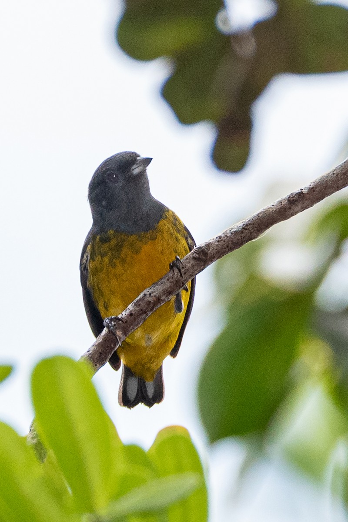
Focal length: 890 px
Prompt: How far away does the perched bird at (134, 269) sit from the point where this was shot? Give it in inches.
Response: 12.4 inches

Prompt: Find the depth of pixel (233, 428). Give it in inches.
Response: 8.5 inches

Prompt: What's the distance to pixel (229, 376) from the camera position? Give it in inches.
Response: 8.7 inches

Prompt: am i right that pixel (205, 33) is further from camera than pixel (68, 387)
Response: Yes

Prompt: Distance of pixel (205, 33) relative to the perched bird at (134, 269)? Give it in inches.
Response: 4.0 inches

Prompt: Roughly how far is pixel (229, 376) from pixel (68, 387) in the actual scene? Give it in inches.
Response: 2.5 inches

